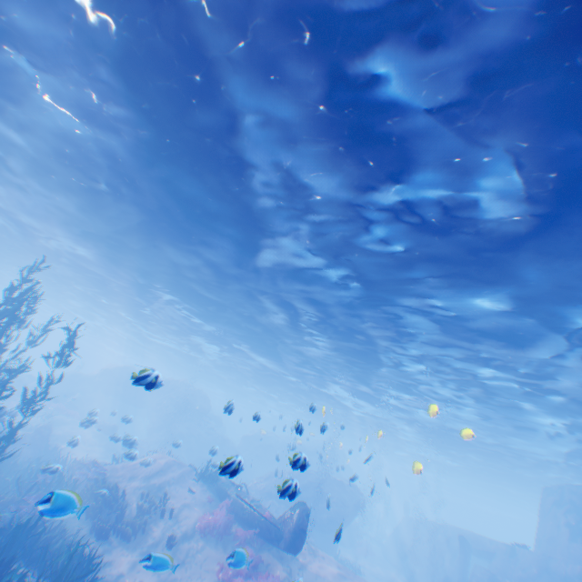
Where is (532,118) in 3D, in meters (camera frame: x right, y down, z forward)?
(4.83, -3.45, 5.82)

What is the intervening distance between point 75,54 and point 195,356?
33455 millimetres

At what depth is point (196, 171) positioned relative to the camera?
10.1 metres

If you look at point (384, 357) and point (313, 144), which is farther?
point (384, 357)

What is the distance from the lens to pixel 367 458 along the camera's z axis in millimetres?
10312

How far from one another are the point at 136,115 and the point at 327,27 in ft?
21.1

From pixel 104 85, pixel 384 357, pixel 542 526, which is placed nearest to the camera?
pixel 104 85

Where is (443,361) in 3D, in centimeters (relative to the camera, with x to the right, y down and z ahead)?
(824, 381, 1573)

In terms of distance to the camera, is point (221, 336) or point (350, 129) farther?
point (221, 336)

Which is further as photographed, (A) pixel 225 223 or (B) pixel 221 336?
(B) pixel 221 336

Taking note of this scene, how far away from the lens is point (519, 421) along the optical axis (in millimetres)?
19125

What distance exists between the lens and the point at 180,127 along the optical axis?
8.85 metres

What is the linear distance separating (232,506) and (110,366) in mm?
28094

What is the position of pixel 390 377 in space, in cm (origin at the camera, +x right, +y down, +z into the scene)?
(699, 610, 2044)

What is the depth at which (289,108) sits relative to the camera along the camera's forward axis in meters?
7.27

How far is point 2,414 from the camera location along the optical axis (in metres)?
13.4

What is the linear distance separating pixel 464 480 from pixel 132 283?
5833 centimetres

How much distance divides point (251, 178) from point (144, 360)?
60.0 meters

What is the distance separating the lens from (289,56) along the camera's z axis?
635 cm

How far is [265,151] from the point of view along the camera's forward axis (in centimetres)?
855

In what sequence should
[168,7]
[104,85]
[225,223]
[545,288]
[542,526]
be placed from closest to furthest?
[168,7], [104,85], [545,288], [225,223], [542,526]

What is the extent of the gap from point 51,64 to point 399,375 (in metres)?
21.8

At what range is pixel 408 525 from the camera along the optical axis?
34.3 meters
